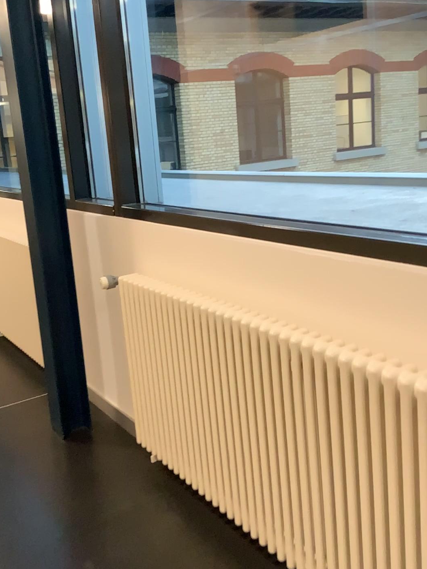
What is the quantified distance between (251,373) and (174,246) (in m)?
0.68

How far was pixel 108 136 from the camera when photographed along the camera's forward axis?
276 cm

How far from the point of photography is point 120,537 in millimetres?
2310

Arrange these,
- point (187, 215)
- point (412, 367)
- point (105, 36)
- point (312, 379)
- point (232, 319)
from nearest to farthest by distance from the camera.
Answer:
point (412, 367) < point (312, 379) < point (232, 319) < point (187, 215) < point (105, 36)

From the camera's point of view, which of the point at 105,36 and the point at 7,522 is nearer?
the point at 7,522

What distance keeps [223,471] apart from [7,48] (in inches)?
77.6

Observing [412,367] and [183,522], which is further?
[183,522]

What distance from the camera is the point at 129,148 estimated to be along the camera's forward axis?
9.22 feet

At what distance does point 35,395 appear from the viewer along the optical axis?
3.66 m

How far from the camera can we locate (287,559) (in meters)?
1.98

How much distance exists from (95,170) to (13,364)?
1.85 meters

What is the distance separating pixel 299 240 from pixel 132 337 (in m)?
1.04

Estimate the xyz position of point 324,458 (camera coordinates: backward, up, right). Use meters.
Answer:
(-1.72, -0.45, 0.29)

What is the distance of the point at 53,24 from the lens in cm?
302

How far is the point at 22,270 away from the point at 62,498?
1673 millimetres

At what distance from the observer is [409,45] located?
4.65 metres

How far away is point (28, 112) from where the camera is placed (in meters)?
2.81

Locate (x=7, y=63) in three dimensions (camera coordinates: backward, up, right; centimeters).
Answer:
(-275, 97, -91)

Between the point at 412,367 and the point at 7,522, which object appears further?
the point at 7,522

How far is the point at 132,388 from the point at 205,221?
2.87 feet

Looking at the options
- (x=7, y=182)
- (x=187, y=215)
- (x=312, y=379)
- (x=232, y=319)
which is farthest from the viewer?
(x=7, y=182)

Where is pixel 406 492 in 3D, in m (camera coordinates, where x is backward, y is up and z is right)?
(-1.49, -0.47, 0.43)

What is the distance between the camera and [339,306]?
1720mm
